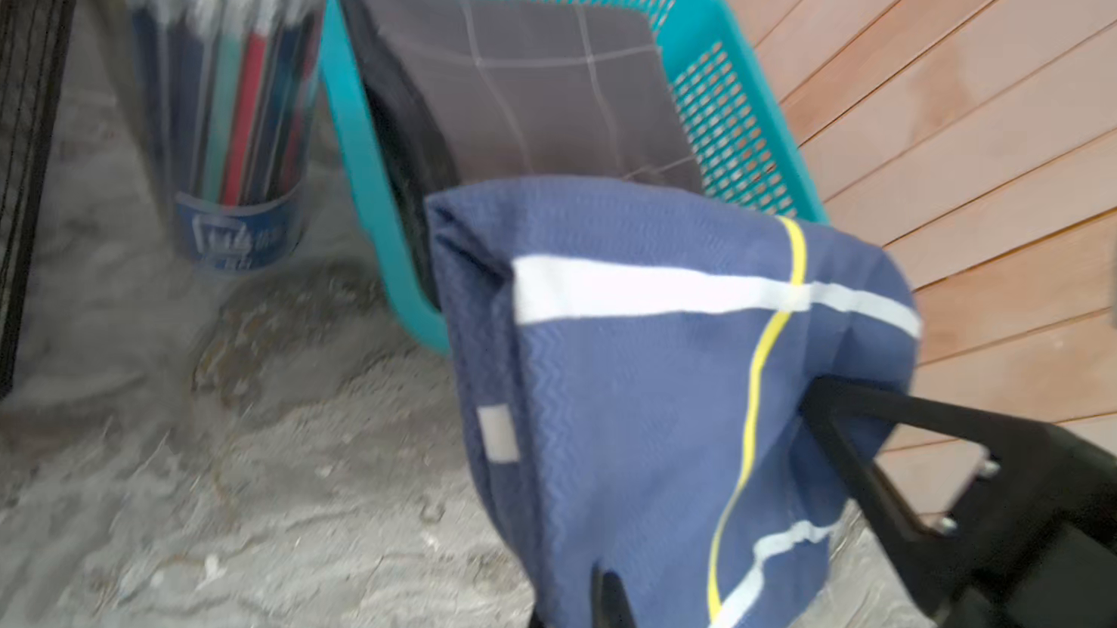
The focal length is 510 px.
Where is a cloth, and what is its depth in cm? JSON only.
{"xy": [649, 317], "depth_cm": 10.2}
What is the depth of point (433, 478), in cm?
29.8
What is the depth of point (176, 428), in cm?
24.9
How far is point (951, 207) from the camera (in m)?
0.474
